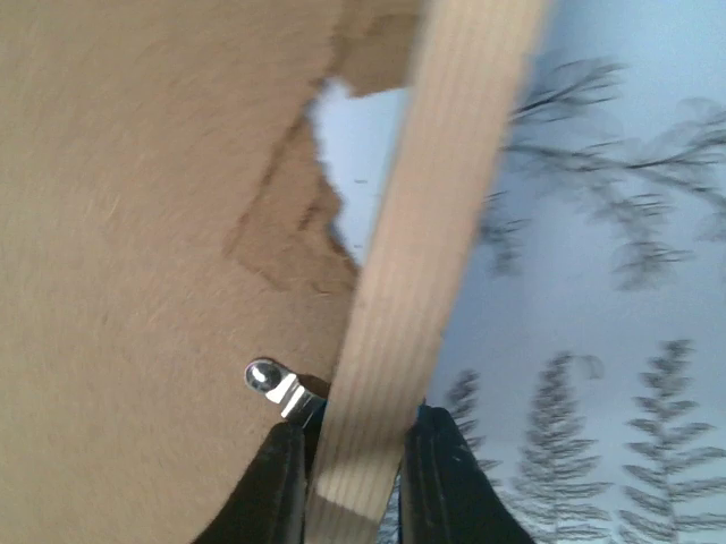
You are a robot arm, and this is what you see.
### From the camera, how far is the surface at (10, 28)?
87 millimeters.

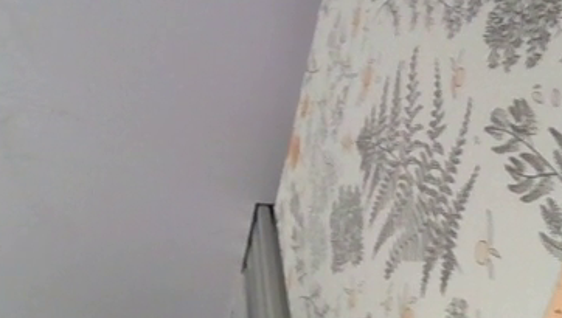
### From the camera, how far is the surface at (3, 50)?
587 millimeters.

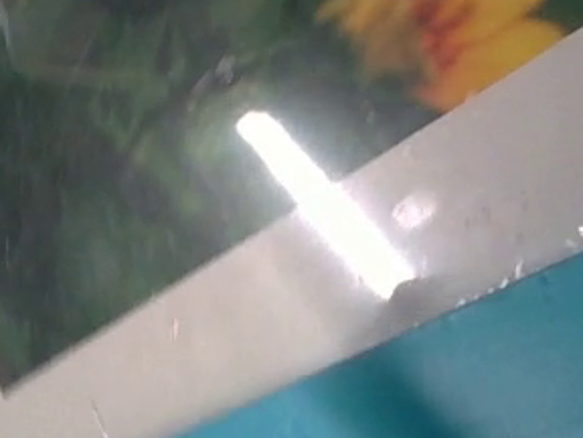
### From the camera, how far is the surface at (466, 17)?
114 millimeters.

